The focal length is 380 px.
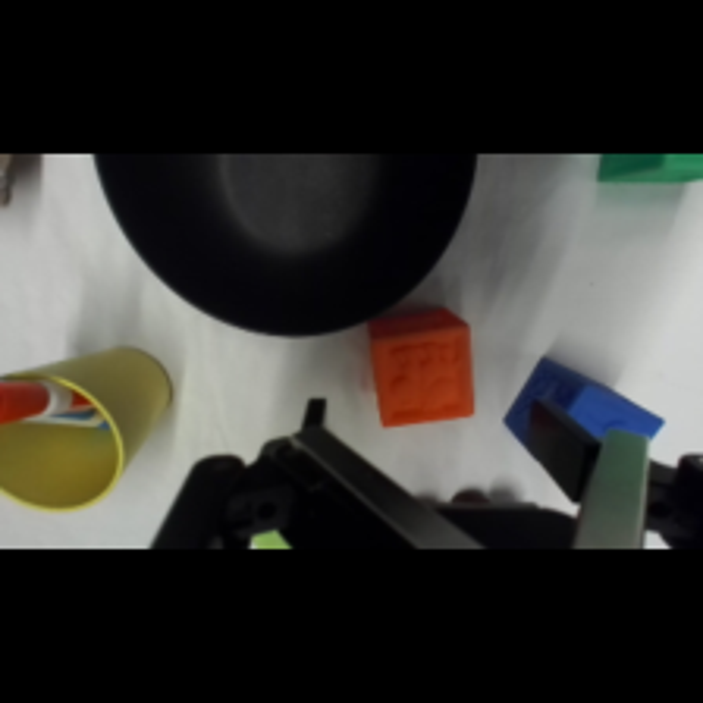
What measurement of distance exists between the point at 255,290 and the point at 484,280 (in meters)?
0.148

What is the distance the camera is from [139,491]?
0.972ft

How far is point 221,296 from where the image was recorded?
0.677 ft

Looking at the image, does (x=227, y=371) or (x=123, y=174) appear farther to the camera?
(x=227, y=371)

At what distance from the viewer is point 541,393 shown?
9.95 inches

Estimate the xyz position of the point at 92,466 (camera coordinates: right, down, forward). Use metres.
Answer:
(-0.168, 0.071, 0.245)

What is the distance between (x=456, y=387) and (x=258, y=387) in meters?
0.138

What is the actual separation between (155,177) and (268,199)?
0.063m

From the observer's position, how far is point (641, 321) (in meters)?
0.262

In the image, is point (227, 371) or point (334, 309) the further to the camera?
point (227, 371)

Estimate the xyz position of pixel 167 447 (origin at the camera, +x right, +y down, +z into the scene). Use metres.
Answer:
(-0.139, 0.069, 0.286)

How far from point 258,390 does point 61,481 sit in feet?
0.418

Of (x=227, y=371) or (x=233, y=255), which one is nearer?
(x=233, y=255)

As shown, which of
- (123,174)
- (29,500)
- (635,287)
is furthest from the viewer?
(635,287)

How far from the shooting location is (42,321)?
0.845ft

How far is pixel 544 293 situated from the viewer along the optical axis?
255 mm

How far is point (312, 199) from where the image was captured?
0.237 meters

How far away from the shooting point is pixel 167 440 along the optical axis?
0.932 feet

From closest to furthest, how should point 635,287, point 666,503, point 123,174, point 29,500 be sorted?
point 666,503 → point 123,174 → point 29,500 → point 635,287

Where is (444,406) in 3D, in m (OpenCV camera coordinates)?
(0.054, 0.030, 0.225)

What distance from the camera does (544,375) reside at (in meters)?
0.258

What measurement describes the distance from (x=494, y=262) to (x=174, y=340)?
222mm
